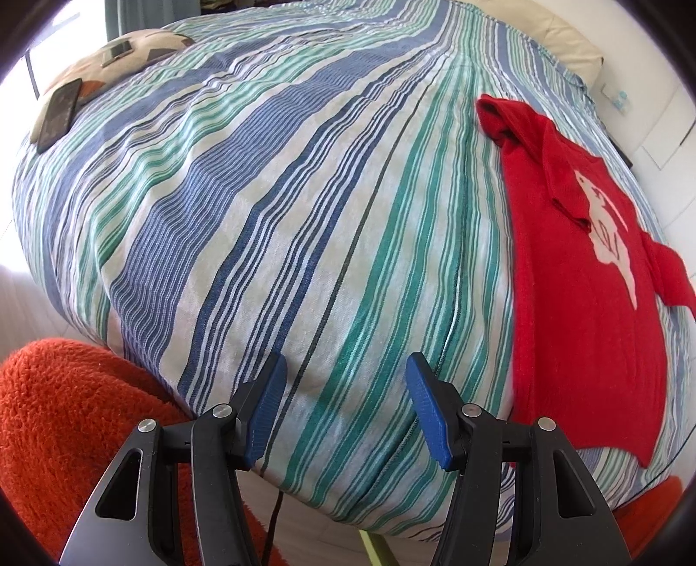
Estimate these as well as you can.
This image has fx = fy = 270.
Query: how far away is the surface at [463, 245] from the camera in this shot
Roughly is fine. Use a full sentence.
Result: From the viewpoint of this photo, the surface at [463, 245] is 0.16m away.
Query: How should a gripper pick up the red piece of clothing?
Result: Pinch a fold of fabric and lift slowly
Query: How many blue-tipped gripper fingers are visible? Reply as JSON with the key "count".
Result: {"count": 2}
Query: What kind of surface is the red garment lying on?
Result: A bed with a striped cover
